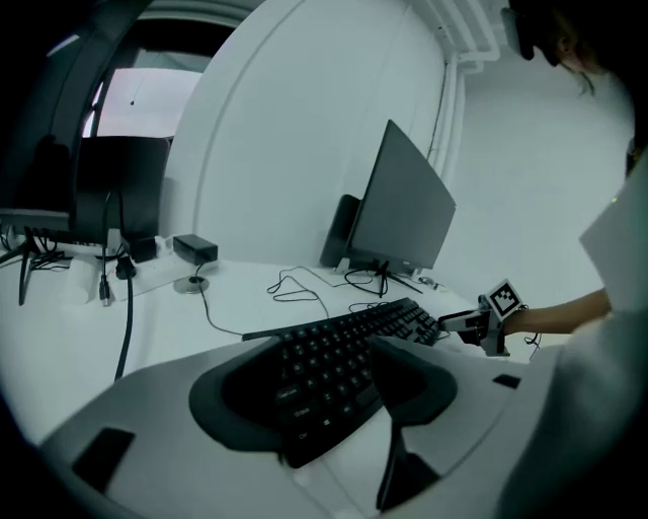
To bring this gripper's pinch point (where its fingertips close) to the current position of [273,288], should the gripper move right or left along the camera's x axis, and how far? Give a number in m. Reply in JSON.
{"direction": "left", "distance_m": 0.124}

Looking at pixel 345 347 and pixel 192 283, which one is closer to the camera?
pixel 345 347

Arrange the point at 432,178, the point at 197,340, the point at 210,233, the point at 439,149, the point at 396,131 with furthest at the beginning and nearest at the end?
1. the point at 439,149
2. the point at 432,178
3. the point at 210,233
4. the point at 396,131
5. the point at 197,340

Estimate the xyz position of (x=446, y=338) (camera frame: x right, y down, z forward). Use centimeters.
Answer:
(32.6, 21.3, 33.1)

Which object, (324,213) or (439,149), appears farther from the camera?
(439,149)

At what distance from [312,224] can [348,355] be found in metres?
0.45

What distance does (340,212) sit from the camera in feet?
1.45

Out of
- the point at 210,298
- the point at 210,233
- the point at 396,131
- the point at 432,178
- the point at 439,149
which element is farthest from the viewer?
the point at 439,149

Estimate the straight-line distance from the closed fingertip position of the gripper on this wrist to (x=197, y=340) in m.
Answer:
0.18

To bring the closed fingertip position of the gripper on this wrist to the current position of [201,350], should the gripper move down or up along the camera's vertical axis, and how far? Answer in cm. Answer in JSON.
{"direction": "down", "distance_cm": 5.6}

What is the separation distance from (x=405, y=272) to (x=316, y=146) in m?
0.77

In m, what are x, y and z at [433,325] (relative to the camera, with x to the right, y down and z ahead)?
(0.263, 0.161, 0.316)

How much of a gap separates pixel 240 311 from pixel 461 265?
4.093ft

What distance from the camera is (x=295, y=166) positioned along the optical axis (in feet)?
1.41

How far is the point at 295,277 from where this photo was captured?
40.3 centimetres

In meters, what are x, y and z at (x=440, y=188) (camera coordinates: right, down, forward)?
(0.456, -0.290, 0.496)

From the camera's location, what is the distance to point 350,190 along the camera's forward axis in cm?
56.3

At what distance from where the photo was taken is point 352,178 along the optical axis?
550 mm

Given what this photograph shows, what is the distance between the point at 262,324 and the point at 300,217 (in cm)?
37.9

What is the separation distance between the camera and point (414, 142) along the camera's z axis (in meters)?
0.67

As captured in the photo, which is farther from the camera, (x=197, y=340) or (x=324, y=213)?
(x=324, y=213)

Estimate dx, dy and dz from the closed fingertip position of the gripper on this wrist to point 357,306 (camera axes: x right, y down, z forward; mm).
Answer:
(69, 60, 254)

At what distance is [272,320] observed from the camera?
0.24m

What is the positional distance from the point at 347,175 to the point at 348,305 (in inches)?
18.35

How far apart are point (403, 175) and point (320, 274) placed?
1.256 feet

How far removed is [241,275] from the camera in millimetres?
325

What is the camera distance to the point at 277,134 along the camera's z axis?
1.188 feet
